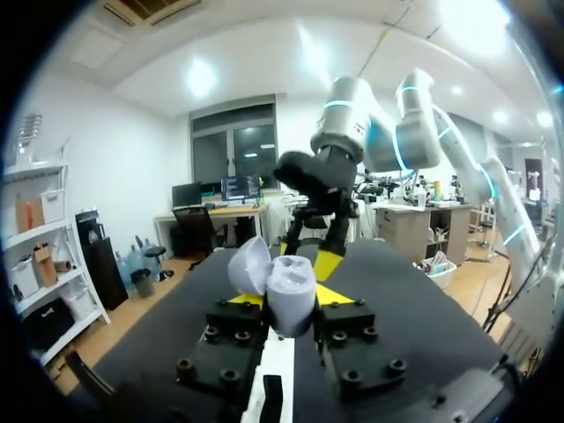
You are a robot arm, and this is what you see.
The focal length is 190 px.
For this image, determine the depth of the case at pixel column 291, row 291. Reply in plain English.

In camera coordinates, the case at pixel column 291, row 291 has a depth of 8.3 centimeters.

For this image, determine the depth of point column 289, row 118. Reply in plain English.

In camera coordinates, point column 289, row 118 has a depth of 269.8 centimeters.

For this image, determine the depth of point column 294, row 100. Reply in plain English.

In camera coordinates, point column 294, row 100 has a depth of 262.4 centimeters.

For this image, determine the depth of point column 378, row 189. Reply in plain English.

In camera coordinates, point column 378, row 189 has a depth of 164.4 centimeters.

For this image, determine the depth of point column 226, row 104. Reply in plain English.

In camera coordinates, point column 226, row 104 has a depth of 267.7 centimeters.

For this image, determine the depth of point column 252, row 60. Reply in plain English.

In camera coordinates, point column 252, row 60 has a depth of 156.2 centimeters.

